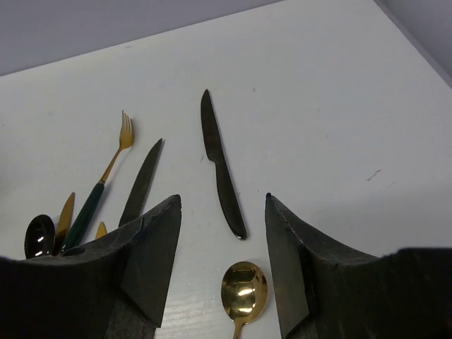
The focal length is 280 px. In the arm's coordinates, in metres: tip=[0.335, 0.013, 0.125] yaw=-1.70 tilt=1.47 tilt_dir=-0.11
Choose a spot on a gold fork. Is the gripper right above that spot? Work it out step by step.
Gold fork: pixel (78, 231)
Where the gripper would land: (254, 261)
Gap right in the image ≈ -0.179 m
Gap up in the image ≈ 0.035 m
Image right, in the arm's axes = (cos(yaw), sin(yaw)) = (cos(-1.70), sin(-1.70)) = (-0.129, -0.992)
Image up, in the arm's axes = (-sin(yaw), cos(yaw)) = (0.992, -0.129)
Move = gap right · image right + gap up · image up = -0.179 · (-0.129, -0.992) + 0.035 · (0.992, -0.129) = (0.058, 0.173) m
New position = tip + move = (0.335, 0.013) + (0.058, 0.173) = (0.393, 0.186) m
Distance to move = √(0.058² + 0.173²) = 0.182 m
Lined up (within 0.02 m)? 0.182 ≥ 0.02, so no
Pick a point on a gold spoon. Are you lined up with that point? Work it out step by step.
Gold spoon: pixel (244, 284)
Where the gripper would land: (254, 261)
Gap right in the image ≈ -0.006 m
Gap up in the image ≈ -0.022 m
Image right, in the arm's axes = (cos(yaw), sin(yaw)) = (cos(-1.70), sin(-1.70)) = (-0.129, -0.992)
Image up, in the arm's axes = (-sin(yaw), cos(yaw)) = (0.992, -0.129)
Move = gap right · image right + gap up · image up = -0.006 · (-0.129, -0.992) + (-0.022) · (0.992, -0.129) = (-0.021, 0.009) m
New position = tip + move = (0.335, 0.013) + (-0.021, 0.009) = (0.314, 0.022) m
Distance to move = √((-0.021)² + 0.009²) = 0.023 m
Lined up (within 0.02 m)? 0.023 ≥ 0.02, so no
